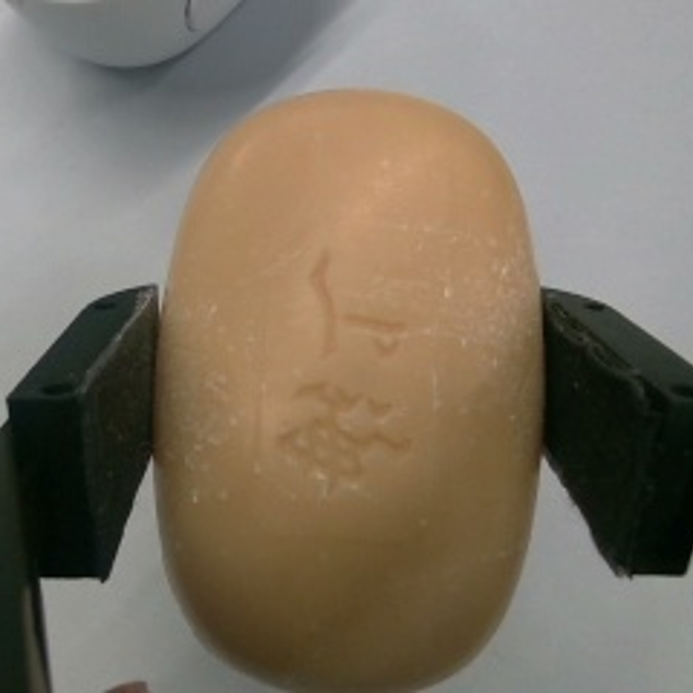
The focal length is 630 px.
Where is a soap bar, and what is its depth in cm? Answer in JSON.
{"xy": [347, 397], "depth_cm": 7.5}
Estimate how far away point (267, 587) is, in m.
0.076
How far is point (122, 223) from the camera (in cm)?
19.9
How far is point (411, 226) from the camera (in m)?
0.080
